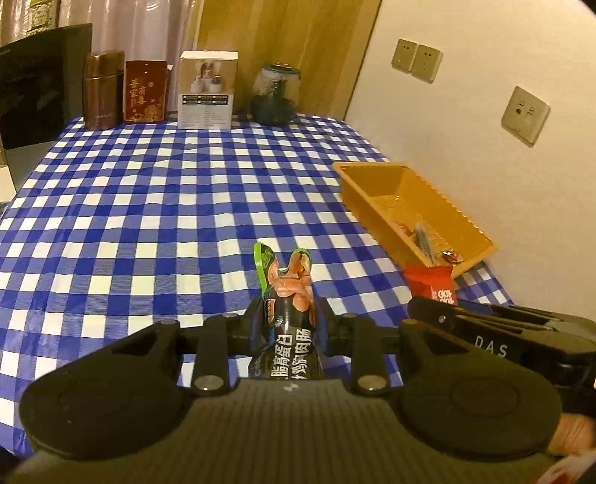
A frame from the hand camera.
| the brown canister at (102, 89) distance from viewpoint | 47.3 cm |
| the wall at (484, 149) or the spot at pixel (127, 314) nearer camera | The spot at pixel (127, 314) |
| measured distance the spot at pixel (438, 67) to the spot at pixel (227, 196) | 55.8 cm |
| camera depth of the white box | 55.4 cm |
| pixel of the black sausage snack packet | (289, 298) |
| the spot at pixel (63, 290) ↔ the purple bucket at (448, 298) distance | Not in the image |
